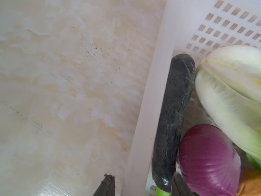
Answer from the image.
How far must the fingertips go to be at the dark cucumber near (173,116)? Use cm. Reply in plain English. I'd put it at 8.3 centimetres.
